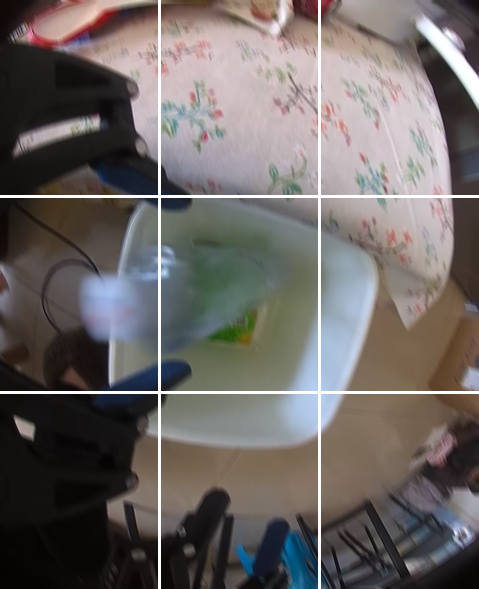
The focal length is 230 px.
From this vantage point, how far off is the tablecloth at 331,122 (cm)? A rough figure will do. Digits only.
14

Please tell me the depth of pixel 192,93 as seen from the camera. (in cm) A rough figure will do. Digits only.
12

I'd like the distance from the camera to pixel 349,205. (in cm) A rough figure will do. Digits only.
15

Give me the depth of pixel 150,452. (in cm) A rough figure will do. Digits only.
46

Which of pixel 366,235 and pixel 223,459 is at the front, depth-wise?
pixel 366,235

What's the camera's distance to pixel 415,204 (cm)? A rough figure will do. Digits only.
16

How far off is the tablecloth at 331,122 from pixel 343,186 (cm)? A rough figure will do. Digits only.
6

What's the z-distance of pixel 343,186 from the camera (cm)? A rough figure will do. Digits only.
14

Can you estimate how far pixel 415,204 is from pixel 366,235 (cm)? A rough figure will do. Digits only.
8

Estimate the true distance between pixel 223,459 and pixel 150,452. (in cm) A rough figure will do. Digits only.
20

